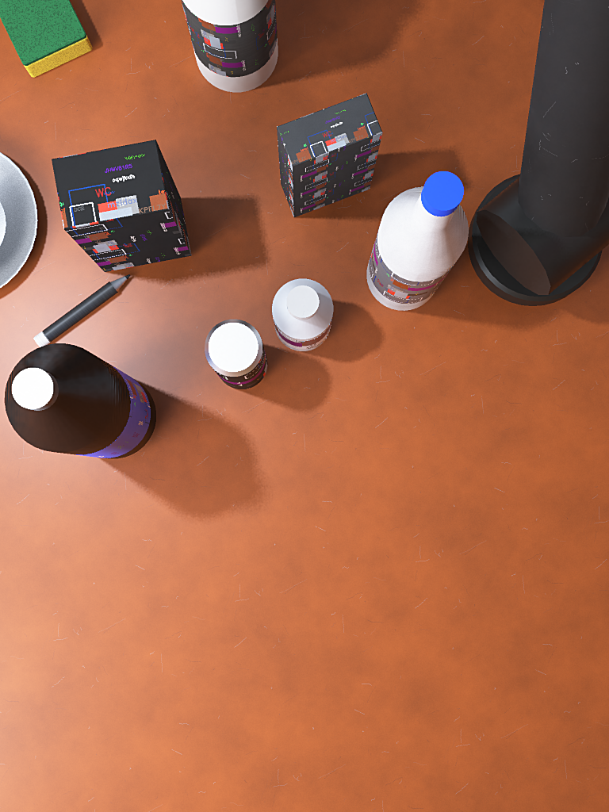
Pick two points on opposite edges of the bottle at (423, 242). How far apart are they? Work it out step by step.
True size ≈ 7.3 cm
Edge pixels: (383, 215), (453, 263)
Size in the image = sqrt((453 - 383)^2 + (263 - 215)^2) = 85 px
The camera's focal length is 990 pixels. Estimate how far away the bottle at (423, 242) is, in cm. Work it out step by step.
Depth = focal length * true size / size in the image = 990 * 7.3 / 85 = 85.0 cm
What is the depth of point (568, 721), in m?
1.003
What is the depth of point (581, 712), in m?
1.004
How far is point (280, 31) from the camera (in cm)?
105.7
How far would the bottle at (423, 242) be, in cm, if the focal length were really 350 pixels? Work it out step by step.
Depth = focal length * true size / size in the image = 350 * 7.3 / 85 = 30.1 cm
